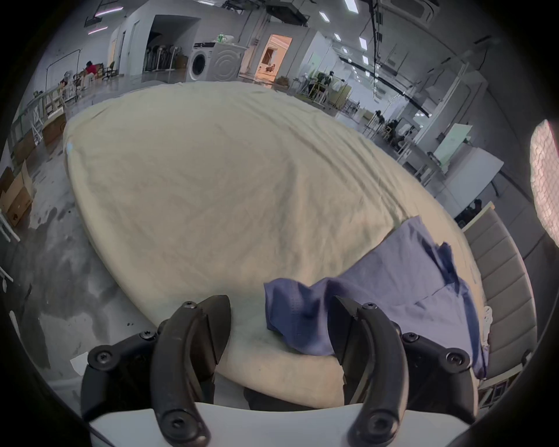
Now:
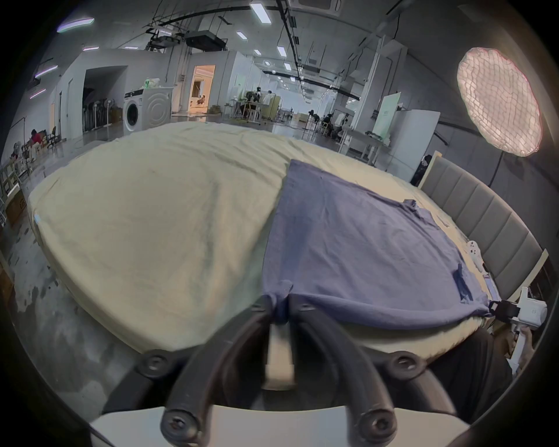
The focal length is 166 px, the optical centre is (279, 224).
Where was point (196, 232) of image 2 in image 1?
[266, 220]
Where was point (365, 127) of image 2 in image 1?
[427, 146]
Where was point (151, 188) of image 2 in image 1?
[215, 145]
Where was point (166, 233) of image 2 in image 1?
[228, 210]
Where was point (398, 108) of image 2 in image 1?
[465, 141]
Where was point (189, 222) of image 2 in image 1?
[259, 203]
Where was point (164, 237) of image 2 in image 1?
[226, 214]
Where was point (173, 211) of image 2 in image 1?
[240, 182]
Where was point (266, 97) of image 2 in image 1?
[337, 83]
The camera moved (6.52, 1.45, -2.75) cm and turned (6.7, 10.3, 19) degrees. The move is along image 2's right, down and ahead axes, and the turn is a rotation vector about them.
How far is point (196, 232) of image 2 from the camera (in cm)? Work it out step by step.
Same point in image 1: (266, 220)
Lens distortion: too large to triangulate
Depth by eye ~ 19.6 cm
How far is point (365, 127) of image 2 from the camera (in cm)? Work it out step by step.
Same point in image 1: (427, 146)
Lens distortion: too large to triangulate
Depth by eye ~ 477.5 cm
